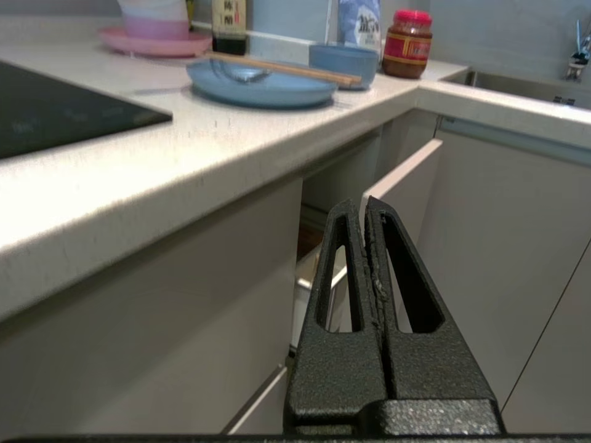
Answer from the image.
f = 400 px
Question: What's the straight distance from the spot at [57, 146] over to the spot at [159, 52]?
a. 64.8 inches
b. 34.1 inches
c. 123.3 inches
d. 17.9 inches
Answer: d

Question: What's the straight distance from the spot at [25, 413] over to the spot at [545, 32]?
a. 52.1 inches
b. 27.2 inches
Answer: a

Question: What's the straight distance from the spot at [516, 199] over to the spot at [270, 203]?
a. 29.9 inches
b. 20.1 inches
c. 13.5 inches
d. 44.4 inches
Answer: b

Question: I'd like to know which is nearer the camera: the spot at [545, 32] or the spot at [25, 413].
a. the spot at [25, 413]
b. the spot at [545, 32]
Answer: a

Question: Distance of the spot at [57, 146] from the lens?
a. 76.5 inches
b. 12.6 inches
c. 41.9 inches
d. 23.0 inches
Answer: b

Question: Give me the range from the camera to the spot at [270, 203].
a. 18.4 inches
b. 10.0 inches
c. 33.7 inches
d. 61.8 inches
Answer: a

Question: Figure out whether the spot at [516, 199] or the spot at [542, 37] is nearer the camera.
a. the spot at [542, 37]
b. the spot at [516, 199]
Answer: b

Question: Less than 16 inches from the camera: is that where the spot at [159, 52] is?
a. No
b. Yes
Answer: a

